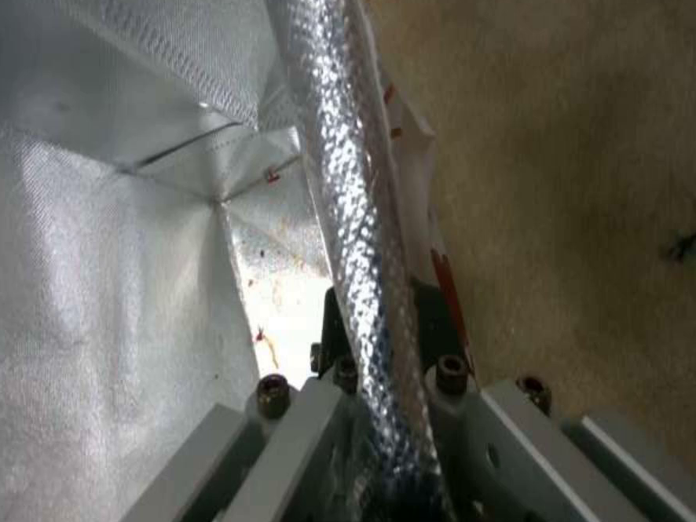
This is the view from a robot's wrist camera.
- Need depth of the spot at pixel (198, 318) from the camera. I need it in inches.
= 11.4
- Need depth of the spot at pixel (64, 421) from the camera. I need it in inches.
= 7.9
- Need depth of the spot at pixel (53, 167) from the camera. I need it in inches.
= 8.2
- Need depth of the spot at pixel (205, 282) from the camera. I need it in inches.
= 11.9
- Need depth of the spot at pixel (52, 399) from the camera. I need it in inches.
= 7.8
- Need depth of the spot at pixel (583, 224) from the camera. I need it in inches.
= 24.1
